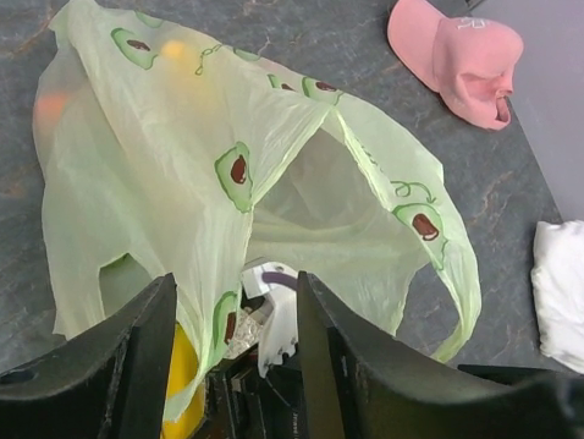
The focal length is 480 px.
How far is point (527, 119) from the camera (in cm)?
88.2
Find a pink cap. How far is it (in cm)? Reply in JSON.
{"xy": [466, 56], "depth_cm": 71.3}
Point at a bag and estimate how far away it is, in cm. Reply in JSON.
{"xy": [197, 158], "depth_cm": 34.2}
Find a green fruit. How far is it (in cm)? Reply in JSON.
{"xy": [131, 45], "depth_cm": 42.2}
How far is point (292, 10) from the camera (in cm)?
69.4
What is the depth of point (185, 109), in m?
0.378
